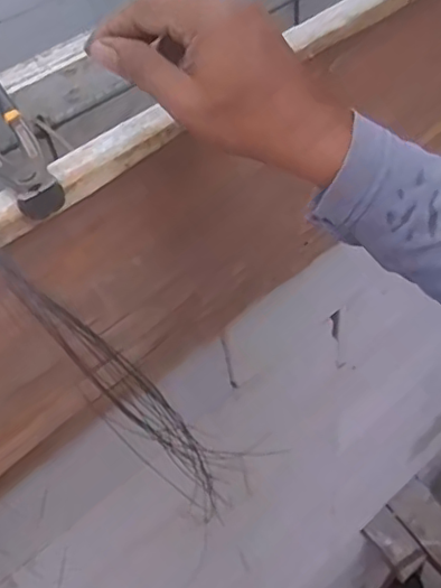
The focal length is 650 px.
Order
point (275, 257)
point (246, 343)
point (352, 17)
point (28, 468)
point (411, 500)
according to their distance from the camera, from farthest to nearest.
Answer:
point (411, 500) > point (246, 343) > point (275, 257) > point (28, 468) > point (352, 17)

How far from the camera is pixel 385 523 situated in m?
2.293

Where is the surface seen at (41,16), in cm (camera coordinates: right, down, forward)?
(-56.8, -89.1, 205.5)

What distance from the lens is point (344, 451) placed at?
213.4cm

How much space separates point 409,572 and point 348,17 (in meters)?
2.118

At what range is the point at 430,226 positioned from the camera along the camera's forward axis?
361 millimetres

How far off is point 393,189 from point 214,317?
38.5 cm

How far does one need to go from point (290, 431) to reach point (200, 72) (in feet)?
6.132

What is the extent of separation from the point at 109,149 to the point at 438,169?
23.5 cm

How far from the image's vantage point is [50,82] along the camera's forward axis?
56.4 centimetres

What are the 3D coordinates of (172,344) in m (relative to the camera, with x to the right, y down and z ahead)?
(-0.047, 0.050, 0.677)

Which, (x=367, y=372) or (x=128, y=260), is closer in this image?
(x=128, y=260)

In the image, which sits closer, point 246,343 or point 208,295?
point 208,295

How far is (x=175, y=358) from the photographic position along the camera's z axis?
705 mm

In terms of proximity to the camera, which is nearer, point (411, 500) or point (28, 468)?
point (28, 468)

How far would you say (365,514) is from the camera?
2190 millimetres

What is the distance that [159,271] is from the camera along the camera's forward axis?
61.0 cm

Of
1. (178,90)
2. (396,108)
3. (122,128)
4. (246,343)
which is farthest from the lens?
(246,343)

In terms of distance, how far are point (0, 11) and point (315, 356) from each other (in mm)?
1435

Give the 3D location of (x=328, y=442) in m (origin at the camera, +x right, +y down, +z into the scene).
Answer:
(0.356, 0.479, 2.124)

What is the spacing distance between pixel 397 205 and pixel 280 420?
180.4 centimetres

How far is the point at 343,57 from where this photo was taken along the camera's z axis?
2.822 ft

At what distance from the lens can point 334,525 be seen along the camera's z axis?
2.186 m
